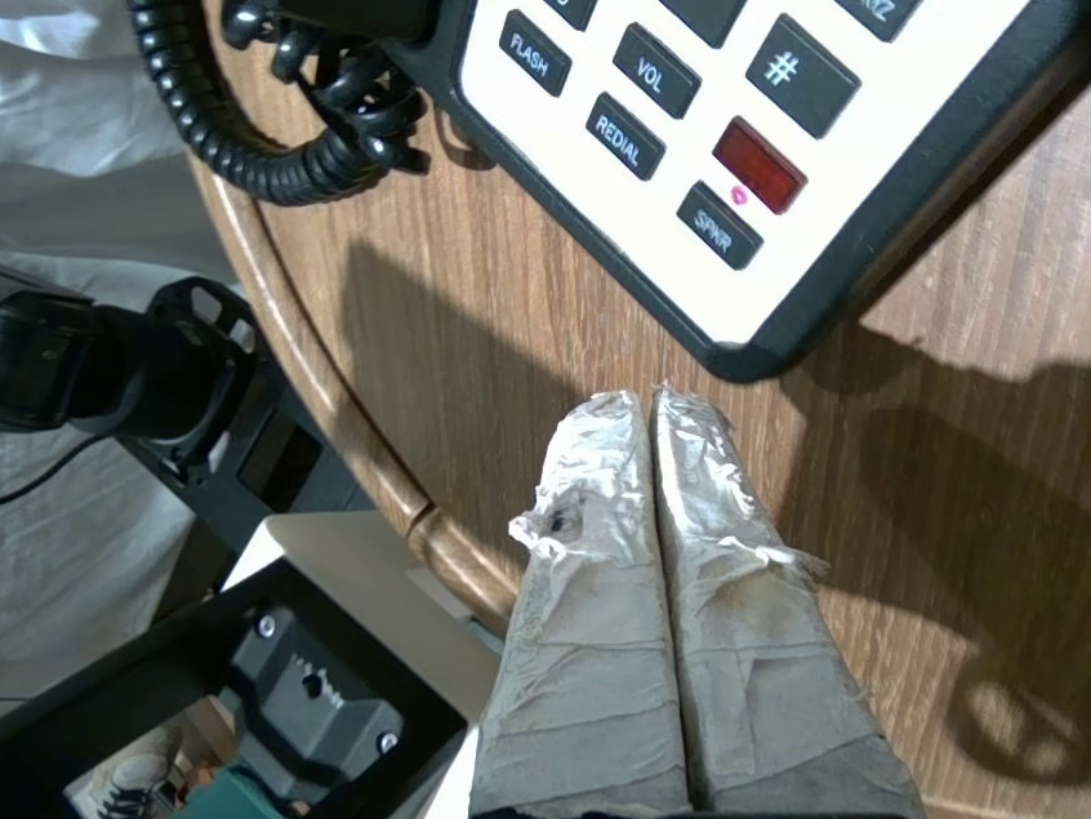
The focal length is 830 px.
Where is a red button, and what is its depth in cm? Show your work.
Pixel: (744, 152)
Opposite edges: (723, 134), (793, 198)
Size in pixels = √((793 − 723)² + (198 − 134)²) = 95 px
True size ≈ 1.4 cm
Depth = focal length × true size / size in pixels = 830 × 1.4 / 95 = 12.2 cm
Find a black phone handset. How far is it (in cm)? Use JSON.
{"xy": [360, 92], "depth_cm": 16.6}
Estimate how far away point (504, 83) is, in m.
0.15
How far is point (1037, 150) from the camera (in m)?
0.13
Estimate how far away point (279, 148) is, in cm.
22.9
